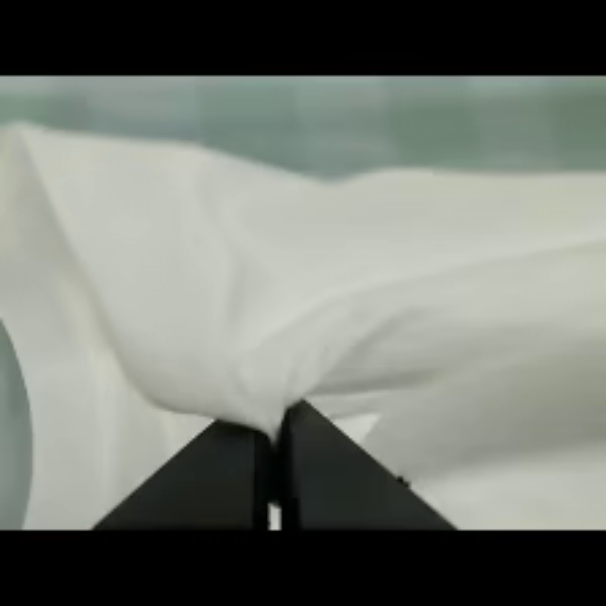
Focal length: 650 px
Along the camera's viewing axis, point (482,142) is 0.274 metres out.
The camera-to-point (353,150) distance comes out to 0.257 metres.
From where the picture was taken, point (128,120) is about 0.233 metres away.
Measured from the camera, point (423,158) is 0.265 metres away.
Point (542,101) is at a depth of 0.285 metres.
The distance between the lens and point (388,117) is 0.262 metres.
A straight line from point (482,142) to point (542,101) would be 0.037 metres long.
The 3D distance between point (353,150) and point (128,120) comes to 0.086 metres.
